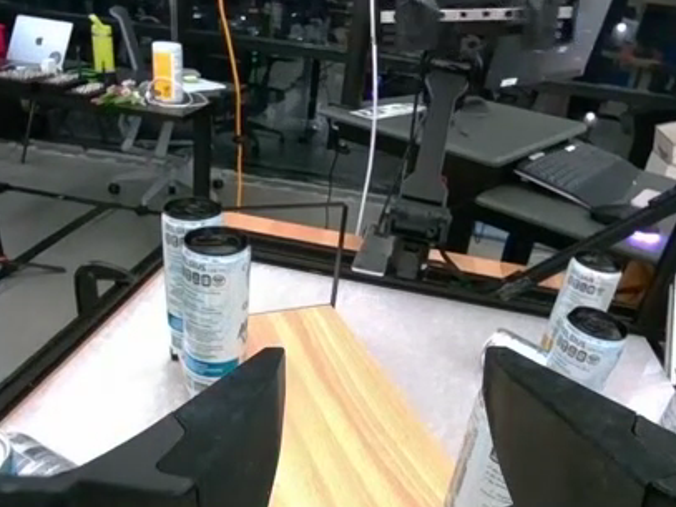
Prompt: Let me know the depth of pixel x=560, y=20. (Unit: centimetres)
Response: 49.0 cm

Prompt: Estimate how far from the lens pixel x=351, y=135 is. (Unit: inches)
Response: 50.8 in

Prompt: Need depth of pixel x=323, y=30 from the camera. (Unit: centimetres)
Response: 345.4 cm

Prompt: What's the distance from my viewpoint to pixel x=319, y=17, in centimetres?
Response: 342.3 cm

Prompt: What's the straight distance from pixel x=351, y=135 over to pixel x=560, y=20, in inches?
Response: 32.3 in

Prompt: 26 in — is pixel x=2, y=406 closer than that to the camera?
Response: yes

